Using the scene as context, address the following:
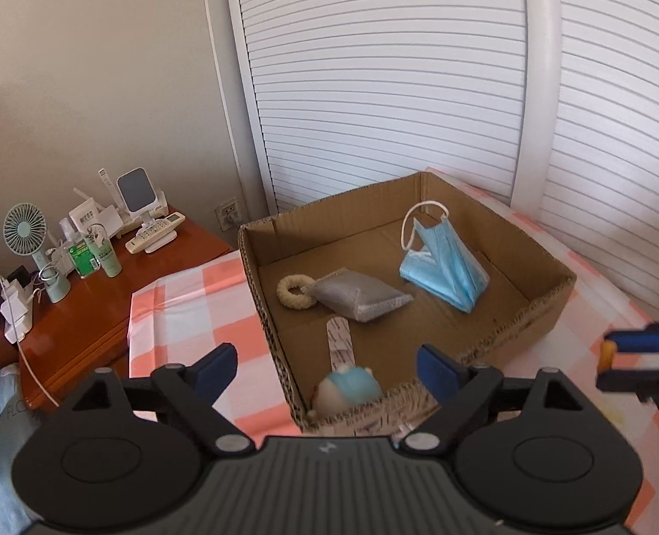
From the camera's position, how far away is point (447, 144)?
0.528 m

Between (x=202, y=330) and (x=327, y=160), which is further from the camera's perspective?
(x=327, y=160)

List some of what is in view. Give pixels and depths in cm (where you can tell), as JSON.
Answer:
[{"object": "grey pouch", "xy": [359, 295], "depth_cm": 28.5}, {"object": "rope ring", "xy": [293, 290]}, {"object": "cardboard box", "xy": [560, 284], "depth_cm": 21.6}, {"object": "blue face mask", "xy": [446, 264], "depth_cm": 27.0}, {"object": "small round teal-and-white toy", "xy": [347, 389], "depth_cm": 20.4}]

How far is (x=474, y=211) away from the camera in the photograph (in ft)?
1.106

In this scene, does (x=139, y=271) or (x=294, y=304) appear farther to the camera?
(x=139, y=271)

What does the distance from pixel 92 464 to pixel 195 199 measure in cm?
95.6

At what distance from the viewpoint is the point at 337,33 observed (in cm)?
53.1

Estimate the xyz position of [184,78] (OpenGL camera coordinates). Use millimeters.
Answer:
(-389, 514, -700)

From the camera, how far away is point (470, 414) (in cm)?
6.6

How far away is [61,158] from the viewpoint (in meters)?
0.540

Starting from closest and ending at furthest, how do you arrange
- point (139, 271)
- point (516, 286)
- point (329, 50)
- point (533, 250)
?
point (533, 250) < point (516, 286) < point (139, 271) < point (329, 50)

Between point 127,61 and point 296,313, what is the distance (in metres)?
0.769

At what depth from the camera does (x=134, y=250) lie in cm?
53.9

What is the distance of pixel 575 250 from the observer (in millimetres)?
412

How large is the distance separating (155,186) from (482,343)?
0.868 m

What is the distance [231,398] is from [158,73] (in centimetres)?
80.9

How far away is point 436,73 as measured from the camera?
0.458 meters

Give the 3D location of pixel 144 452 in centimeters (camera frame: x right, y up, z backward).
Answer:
(-3.7, -3.7, -5.0)
